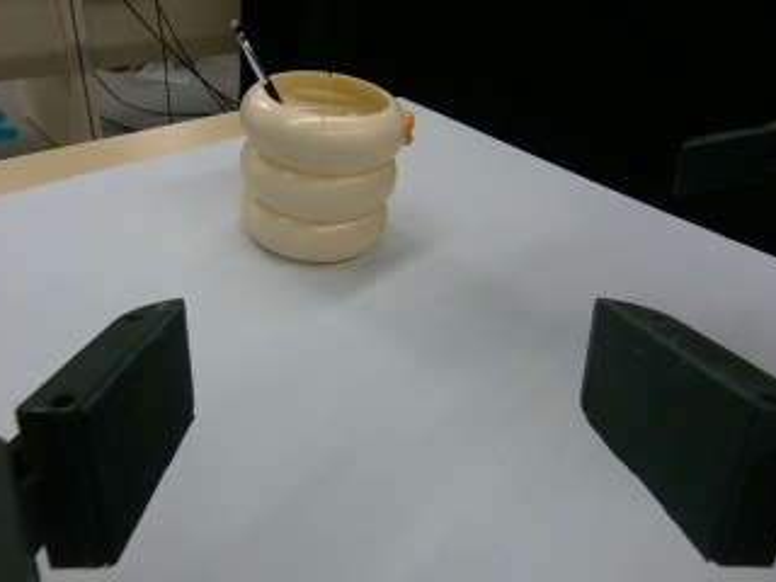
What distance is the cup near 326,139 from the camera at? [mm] 292 mm.
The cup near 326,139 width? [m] 0.098 m.
